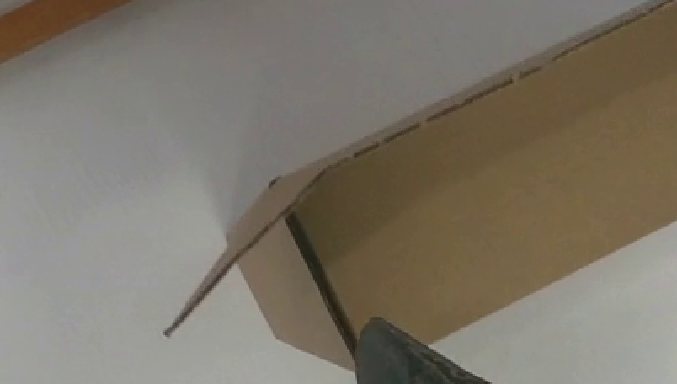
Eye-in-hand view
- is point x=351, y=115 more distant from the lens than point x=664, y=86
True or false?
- True
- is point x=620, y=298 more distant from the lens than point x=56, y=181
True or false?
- True
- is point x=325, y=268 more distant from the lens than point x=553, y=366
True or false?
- False
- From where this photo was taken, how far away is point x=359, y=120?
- About 40.2 centimeters
